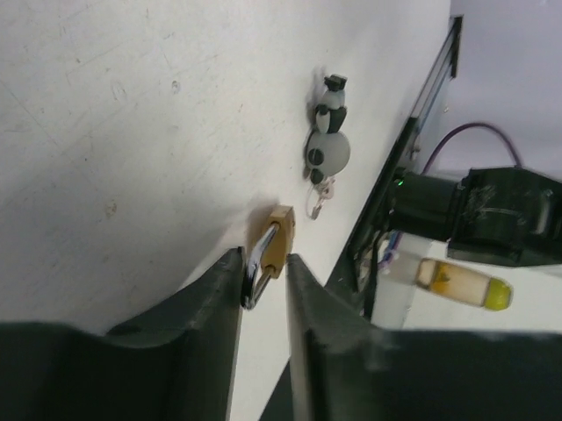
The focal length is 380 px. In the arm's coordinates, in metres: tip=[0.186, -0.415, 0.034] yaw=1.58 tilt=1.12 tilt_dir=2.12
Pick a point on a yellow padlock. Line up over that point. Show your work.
Yellow padlock: at (271, 249)
Where the gripper would land: (217, 244)
Error right in the image ≈ 0.025 m
Error up in the image ≈ -0.010 m
Image right, in the arm's axes = (cos(yaw), sin(yaw)) = (cos(1.58), sin(1.58)) = (-0.009, 1.000)
Image up, in the arm's axes = (-sin(yaw), cos(yaw)) = (-1.000, -0.009)
Move = error right · image right + error up · image up = 0.025 · (-0.009, 1.000) + (-0.010) · (-1.000, -0.009) = (0.010, 0.025) m
Target = tip + move = (0.186, -0.415) + (0.010, 0.025) = (0.196, -0.390) m
Length of the move = √(0.010² + 0.025²) = 0.027 m
Lined up before moving (within 0.02 m)? 0.027 ≥ 0.02, so no
